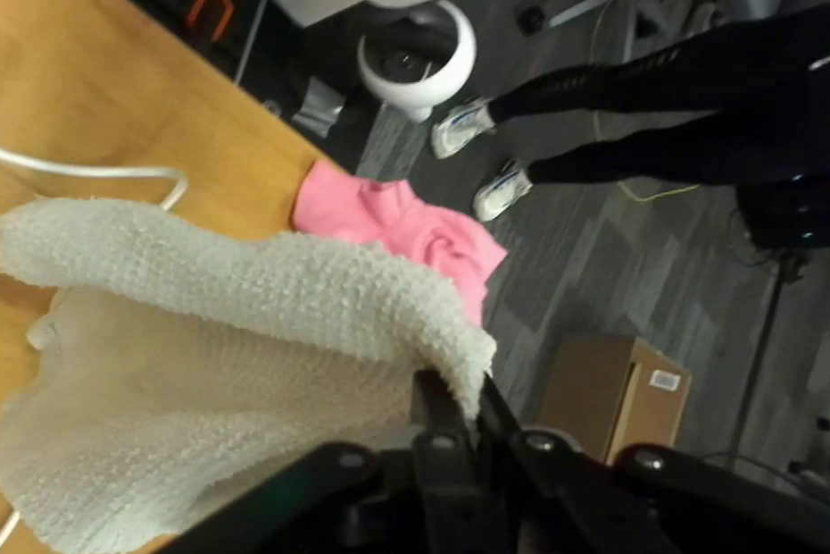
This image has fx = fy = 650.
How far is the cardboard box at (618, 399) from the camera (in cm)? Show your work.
True size ≈ 43.7 cm
Edges: (549, 378), (680, 418)
Size in pixels = √((680 - 549)² + (418 - 378)²) = 137 px
Distance from the camera = focal length · true size / size in pixels = 650 · 43.7 / 137 = 207.3 cm
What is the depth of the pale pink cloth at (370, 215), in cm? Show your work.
True size ≈ 16.9 cm
Edges: (304, 180), (487, 277)
Size in pixels = √((487 - 304)² + (277 - 180)²) = 207 px
Distance from the camera = focal length · true size / size in pixels = 650 · 16.9 / 207 = 53.1 cm
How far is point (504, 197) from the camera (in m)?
1.825
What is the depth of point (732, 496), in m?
0.109
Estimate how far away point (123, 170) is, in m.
0.440
